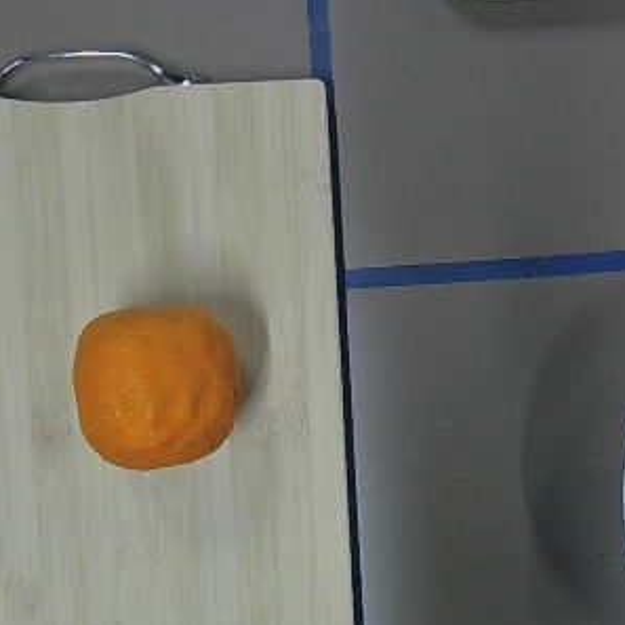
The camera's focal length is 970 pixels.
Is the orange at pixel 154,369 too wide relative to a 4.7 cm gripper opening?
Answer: Yes
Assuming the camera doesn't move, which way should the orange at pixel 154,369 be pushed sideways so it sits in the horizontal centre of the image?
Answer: Right
